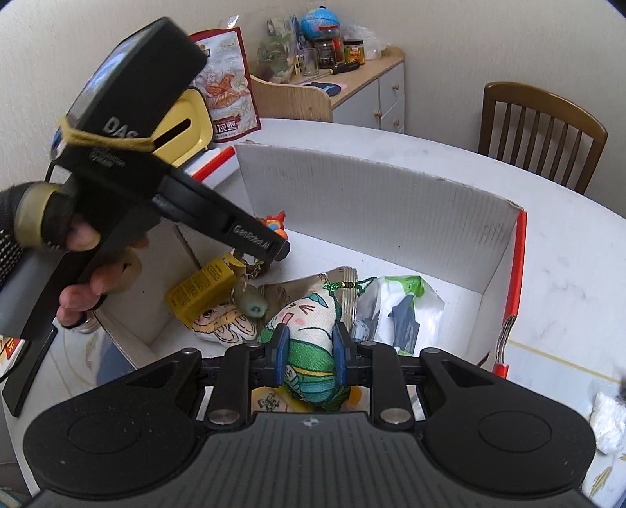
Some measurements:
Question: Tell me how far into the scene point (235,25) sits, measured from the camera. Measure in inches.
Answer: The camera is 19.6 in from point (235,25).

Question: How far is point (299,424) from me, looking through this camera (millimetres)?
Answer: I'd estimate 54 mm.

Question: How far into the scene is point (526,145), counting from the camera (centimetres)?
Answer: About 73.3 cm.

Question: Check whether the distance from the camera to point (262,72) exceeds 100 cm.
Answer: No

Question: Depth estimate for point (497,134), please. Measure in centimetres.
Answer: 76.1 cm or so.

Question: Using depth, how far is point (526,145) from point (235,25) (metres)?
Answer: I get 0.944 m.

